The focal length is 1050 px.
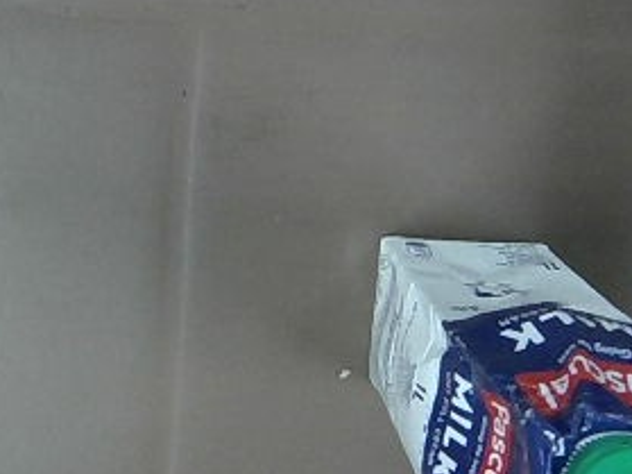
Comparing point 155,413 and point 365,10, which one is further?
point 155,413

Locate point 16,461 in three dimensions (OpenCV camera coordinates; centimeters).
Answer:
(-13.6, 10.3, 47.6)

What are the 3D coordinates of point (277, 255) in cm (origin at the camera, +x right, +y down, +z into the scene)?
(-1.7, 0.8, 46.8)

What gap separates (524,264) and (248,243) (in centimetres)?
11.6

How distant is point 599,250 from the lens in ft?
1.600

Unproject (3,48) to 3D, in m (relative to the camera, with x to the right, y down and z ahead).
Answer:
(-0.131, -0.079, 0.428)

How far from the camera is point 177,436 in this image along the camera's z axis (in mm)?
483

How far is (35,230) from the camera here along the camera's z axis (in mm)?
449

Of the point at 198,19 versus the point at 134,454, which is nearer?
the point at 198,19

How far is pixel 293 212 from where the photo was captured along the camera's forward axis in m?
0.464

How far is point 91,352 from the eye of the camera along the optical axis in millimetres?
467

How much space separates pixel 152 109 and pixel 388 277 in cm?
12.1

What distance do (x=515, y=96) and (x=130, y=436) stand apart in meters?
0.228

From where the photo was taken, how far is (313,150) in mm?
458

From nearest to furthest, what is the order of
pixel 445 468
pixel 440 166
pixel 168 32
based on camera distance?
pixel 445 468 → pixel 168 32 → pixel 440 166

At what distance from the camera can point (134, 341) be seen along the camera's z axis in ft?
1.538

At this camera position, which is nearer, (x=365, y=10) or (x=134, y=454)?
(x=365, y=10)

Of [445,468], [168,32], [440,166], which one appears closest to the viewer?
[445,468]

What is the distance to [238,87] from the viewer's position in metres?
0.446

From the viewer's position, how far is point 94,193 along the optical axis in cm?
44.9

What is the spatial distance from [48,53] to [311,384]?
0.189 m

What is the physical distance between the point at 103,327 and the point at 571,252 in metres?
0.210

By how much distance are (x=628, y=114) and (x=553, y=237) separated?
6.2 centimetres
